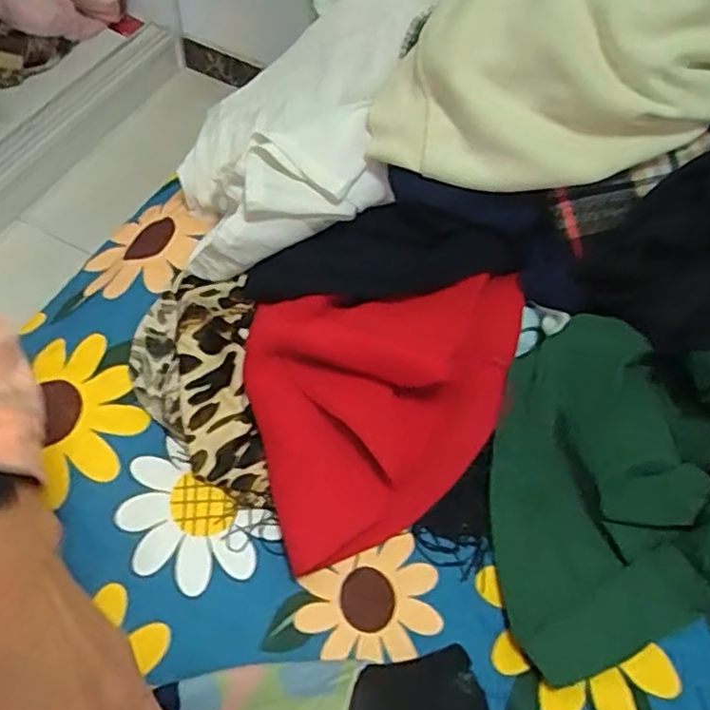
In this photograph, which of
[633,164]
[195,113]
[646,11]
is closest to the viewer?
[646,11]

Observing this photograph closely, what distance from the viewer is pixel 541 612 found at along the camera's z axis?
47.4cm

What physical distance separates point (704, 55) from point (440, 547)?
0.402 meters

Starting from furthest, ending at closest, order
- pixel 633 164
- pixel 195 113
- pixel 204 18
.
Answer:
pixel 195 113
pixel 204 18
pixel 633 164

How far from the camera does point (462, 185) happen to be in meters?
0.514

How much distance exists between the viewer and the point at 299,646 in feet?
1.498

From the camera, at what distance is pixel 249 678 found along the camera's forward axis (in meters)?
0.427

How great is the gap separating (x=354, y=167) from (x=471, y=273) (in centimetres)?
13.3

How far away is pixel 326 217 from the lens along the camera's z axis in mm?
554

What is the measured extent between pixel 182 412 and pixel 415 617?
9.07 inches

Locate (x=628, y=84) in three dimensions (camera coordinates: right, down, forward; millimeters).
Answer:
(195, -194, 457)

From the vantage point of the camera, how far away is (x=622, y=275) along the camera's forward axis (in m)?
0.494

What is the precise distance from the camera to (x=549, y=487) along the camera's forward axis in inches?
19.84

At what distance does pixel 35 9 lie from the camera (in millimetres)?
1309

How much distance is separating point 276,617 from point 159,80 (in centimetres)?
152.4

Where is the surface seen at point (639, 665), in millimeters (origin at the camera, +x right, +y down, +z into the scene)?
(200, 217, 469)

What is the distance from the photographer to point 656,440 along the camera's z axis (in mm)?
496

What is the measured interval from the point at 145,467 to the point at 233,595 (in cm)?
12.2

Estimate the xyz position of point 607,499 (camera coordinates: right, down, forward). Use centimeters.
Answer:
(19.0, 10.8, 49.5)

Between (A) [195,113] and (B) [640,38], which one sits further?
(A) [195,113]

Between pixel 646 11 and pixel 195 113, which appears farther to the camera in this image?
pixel 195 113

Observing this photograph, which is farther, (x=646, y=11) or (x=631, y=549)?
(x=631, y=549)

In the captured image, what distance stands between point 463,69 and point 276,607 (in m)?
0.420
